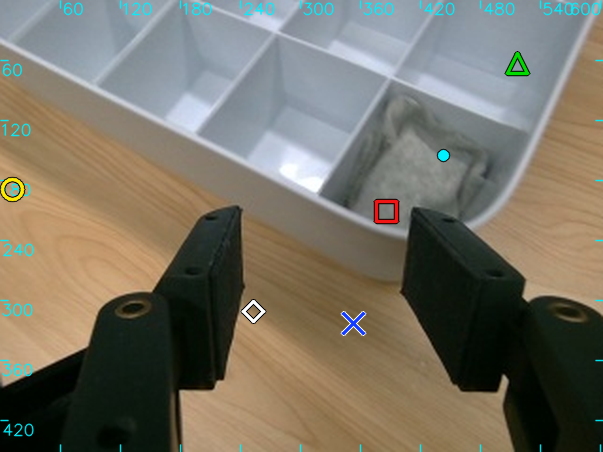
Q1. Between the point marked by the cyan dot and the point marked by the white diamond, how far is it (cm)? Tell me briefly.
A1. roughly 11.7 centimetres

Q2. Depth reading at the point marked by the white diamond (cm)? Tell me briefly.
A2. That's 20.3 centimetres.

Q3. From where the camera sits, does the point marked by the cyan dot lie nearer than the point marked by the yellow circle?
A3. Yep.

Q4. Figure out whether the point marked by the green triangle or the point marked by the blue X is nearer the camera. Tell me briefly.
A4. the point marked by the blue X

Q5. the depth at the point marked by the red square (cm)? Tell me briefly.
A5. About 17.6 centimetres from the camera.

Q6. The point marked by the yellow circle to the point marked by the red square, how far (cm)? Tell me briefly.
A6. ~22.0 centimetres

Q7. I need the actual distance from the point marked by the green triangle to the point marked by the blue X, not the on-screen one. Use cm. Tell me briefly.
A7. Around 17.5 centimetres.

